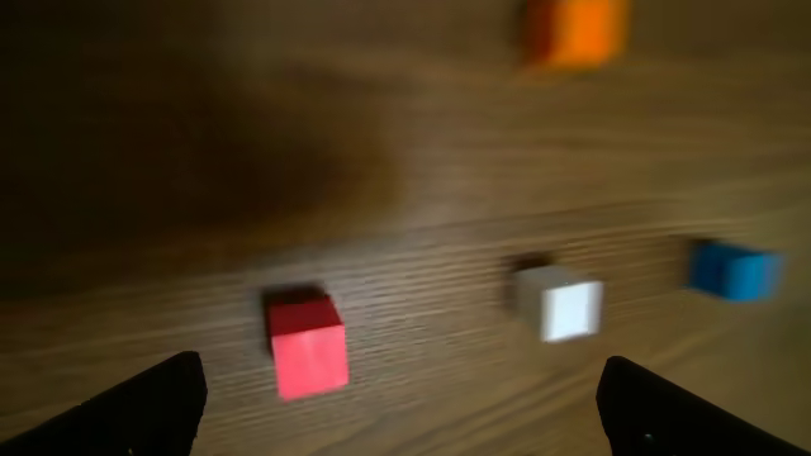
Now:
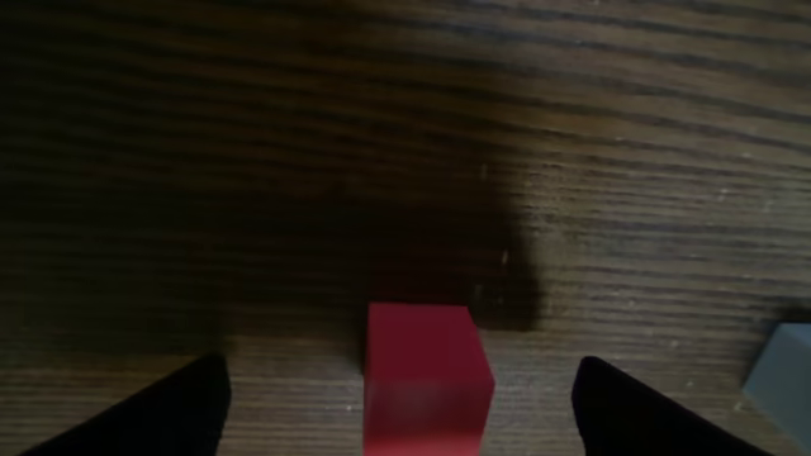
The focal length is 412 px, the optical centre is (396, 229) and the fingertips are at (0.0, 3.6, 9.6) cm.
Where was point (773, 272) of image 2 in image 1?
[502, 241]
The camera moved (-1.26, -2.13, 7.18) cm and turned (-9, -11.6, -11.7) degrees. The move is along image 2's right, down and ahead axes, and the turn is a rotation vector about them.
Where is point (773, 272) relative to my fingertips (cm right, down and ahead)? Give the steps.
In image 1: (502, 241)
Lens distortion: small
Without the rotation = (502, 241) rotated by (9, 11.6, 11.7) degrees = (599, 207)
Parallax in x = 599 - 773 = -174 px
Pixels from centre = 599 - 396 = 203 px
Depth = (focal length * move right - pixels from centre * move ahead) / parallax = (412 * (-1.26) - 203 * 7.18) / (-174) = (-519.12 - 1457.54) / (-174) = -1976.66 / (-174) = 11.4 cm
Right of the camera: about 10.6 cm
Down from the camera: about 1.2 cm
From the fingertips = (right, down, depth) - fingertips = (10.6, 1.2, 11.4) - (0.0, 3.6, 9.6) = (10.6, -2.4, 1.8) cm
Would the fingertips close on that exact spot? no
